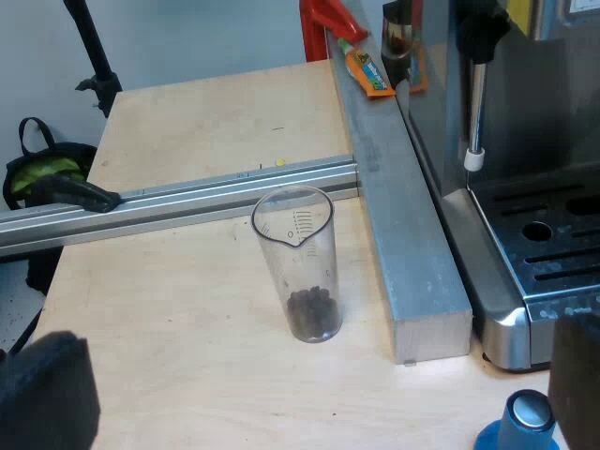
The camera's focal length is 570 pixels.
A string stretched from point (288, 219) to the wooden table at pixel (187, 357) would measure 13.2 cm.
Relative to the camera, the thick metal bar at pixel (408, 225) sits at a depth of 42.0 cm.
Measured from the camera, the wooden table at pixel (187, 357) is 42.6 cm away.
